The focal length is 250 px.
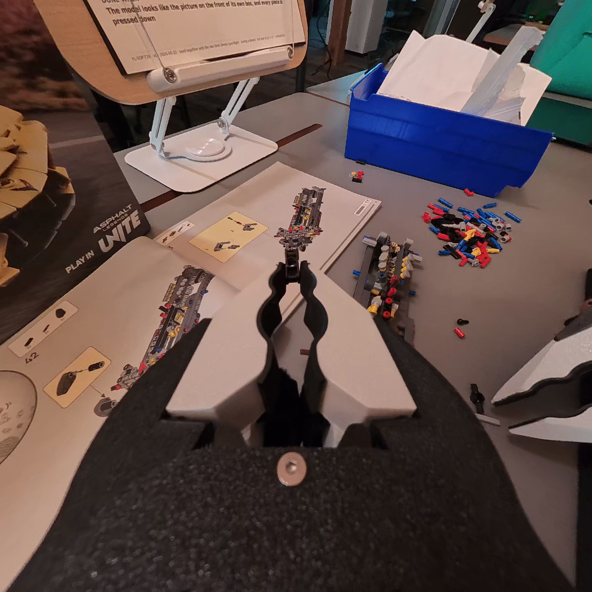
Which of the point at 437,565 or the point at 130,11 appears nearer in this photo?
the point at 437,565

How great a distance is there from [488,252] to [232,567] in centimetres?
40.7

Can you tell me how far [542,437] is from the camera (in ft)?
0.564

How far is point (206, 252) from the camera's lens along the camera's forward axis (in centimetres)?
28.7

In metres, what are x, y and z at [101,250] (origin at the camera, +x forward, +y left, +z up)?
(0.261, 0.204, 0.047)

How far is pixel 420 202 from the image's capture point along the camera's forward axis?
0.391m

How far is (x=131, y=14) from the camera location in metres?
0.230

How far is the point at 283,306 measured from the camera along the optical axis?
0.253m

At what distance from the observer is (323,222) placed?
34.0 cm

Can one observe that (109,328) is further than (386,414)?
Yes

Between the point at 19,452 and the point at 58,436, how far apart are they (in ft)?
0.075

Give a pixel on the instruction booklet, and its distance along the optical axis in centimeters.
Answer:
[224,256], 28.6 centimeters

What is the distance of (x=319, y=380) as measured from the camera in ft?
0.237

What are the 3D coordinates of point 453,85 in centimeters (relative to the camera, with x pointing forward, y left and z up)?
(43.5, -27.6, 36.8)

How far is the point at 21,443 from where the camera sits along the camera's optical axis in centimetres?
17.2

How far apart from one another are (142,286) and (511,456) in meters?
0.344

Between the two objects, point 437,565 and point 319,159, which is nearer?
point 437,565

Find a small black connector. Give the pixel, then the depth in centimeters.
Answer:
[291, 265], 14.4 centimeters

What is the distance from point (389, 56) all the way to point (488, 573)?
5.392m
